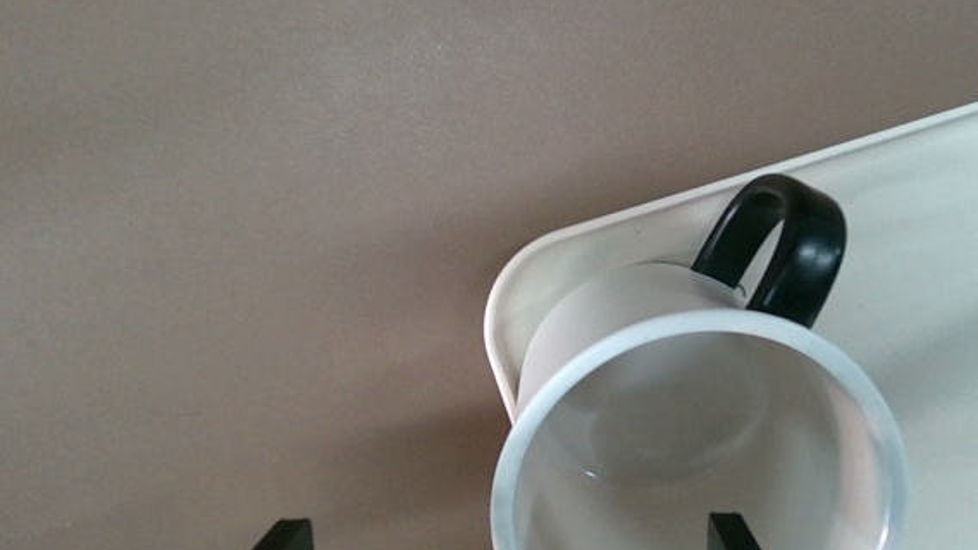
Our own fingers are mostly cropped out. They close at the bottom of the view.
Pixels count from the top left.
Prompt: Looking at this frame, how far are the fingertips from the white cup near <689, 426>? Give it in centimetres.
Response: approximately 9.3cm

